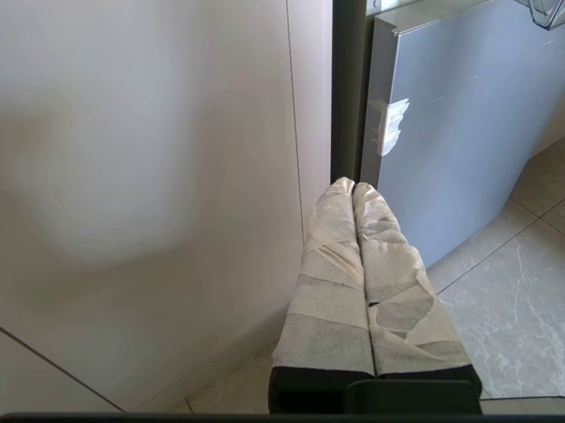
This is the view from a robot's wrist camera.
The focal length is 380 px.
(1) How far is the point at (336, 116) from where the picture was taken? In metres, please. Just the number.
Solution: 0.612
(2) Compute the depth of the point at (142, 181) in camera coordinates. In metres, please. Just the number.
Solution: 0.486
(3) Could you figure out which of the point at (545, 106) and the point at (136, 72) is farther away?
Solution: point at (545, 106)
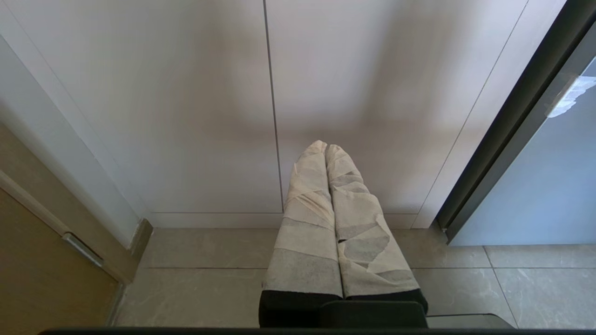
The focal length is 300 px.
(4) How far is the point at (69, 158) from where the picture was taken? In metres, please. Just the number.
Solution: 0.720
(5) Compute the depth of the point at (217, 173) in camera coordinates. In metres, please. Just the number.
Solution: 0.888
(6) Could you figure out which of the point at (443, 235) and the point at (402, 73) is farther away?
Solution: point at (443, 235)
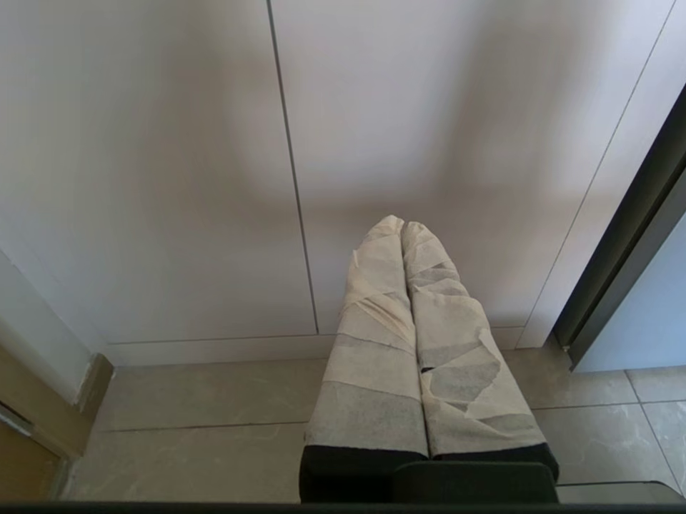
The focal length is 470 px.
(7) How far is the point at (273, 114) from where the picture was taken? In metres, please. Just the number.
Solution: 0.620
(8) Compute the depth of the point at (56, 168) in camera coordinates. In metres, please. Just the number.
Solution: 0.670
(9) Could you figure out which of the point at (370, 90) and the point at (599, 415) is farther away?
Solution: point at (599, 415)
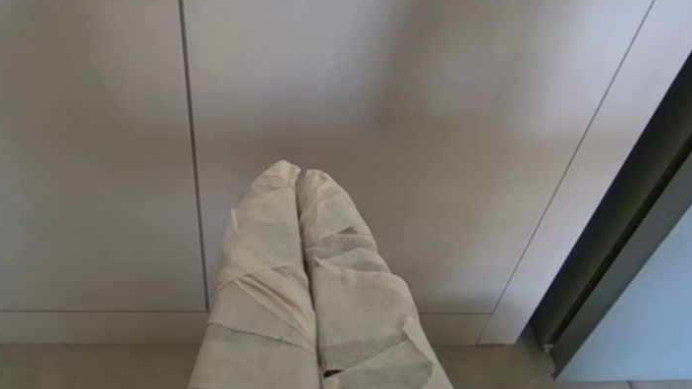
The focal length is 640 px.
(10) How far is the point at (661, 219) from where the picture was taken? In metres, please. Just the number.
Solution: 0.858
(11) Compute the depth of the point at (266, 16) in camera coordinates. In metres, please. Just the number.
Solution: 0.646
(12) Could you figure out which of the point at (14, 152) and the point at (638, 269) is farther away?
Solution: point at (638, 269)
